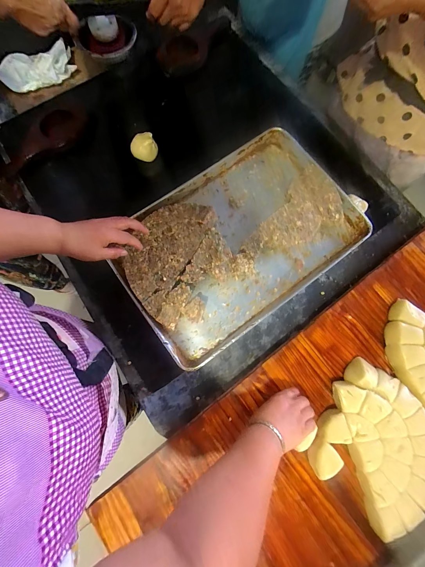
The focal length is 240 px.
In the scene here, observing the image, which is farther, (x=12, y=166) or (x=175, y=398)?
(x=12, y=166)

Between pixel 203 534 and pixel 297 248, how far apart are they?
58.9 centimetres

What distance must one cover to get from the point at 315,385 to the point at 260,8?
3.821 ft

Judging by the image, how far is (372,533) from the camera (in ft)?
1.594

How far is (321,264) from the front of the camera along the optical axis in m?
0.633

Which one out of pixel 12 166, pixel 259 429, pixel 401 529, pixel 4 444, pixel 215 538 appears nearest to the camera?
pixel 4 444

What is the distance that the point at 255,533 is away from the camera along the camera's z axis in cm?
27.3

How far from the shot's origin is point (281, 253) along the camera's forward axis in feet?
2.123

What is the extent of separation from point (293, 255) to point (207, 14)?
877mm

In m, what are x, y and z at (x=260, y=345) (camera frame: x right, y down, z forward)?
(0.120, 0.158, 0.606)

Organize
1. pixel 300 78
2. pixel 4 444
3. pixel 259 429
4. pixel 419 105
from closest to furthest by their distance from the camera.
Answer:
1. pixel 4 444
2. pixel 259 429
3. pixel 419 105
4. pixel 300 78

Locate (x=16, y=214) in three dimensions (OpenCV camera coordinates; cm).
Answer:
(-30.1, -10.5, 36.8)

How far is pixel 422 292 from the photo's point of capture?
0.597 m

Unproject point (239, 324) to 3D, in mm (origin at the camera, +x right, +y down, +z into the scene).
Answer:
(68, 103, 596)

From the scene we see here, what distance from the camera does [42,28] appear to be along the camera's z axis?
438 millimetres

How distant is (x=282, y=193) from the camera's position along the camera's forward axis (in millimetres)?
669

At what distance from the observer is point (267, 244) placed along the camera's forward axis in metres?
0.639

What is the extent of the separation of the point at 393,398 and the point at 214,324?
1.334 feet

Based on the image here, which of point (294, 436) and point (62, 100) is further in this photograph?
point (62, 100)

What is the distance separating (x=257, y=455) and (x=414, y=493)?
372 millimetres

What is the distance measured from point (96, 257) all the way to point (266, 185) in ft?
1.639

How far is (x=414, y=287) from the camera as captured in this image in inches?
23.57

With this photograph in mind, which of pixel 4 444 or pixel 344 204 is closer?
pixel 4 444
